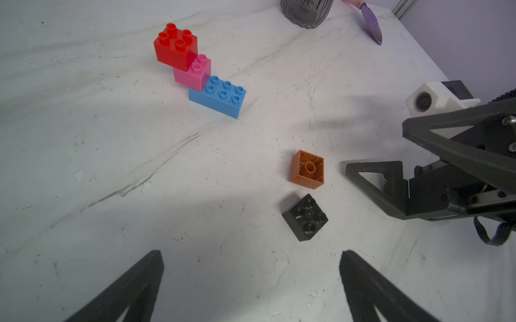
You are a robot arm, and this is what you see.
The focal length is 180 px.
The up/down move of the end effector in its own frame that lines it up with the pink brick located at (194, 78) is 7.2cm up.
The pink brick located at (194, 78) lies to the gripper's left.
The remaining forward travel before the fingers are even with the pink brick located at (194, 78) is 14.9cm.
